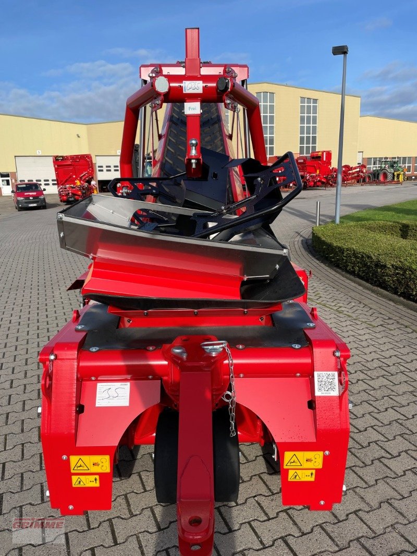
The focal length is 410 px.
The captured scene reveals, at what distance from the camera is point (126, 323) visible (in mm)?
2693

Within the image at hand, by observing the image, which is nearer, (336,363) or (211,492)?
(211,492)

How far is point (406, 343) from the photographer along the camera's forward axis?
16.0 ft

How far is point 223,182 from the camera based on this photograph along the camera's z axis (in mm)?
3928

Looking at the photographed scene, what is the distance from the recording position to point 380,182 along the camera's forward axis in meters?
35.6

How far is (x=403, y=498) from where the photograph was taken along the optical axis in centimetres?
261

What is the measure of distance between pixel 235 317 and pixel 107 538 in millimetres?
1477

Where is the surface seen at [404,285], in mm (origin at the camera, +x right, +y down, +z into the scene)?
(2967, 115, 6230)

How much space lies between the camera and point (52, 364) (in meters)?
2.24

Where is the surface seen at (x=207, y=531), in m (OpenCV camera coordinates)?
(0.00, 1.01, 1.64)

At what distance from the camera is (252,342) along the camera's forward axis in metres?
2.43

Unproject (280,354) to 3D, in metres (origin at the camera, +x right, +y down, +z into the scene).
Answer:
(0.40, 0.43, 2.28)

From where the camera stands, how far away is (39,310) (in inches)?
251

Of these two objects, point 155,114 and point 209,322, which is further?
point 155,114

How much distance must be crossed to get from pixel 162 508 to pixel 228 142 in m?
4.20

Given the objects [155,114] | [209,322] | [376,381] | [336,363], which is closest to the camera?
[336,363]

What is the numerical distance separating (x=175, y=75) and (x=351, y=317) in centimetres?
389

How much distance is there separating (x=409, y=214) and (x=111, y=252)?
568 inches

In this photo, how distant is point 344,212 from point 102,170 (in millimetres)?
29222

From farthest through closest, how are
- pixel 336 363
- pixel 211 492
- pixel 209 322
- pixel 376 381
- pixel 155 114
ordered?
pixel 155 114
pixel 376 381
pixel 209 322
pixel 336 363
pixel 211 492

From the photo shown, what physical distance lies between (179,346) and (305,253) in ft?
27.2

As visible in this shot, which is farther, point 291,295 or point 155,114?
point 155,114

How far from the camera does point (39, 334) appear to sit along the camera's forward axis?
5.37 metres
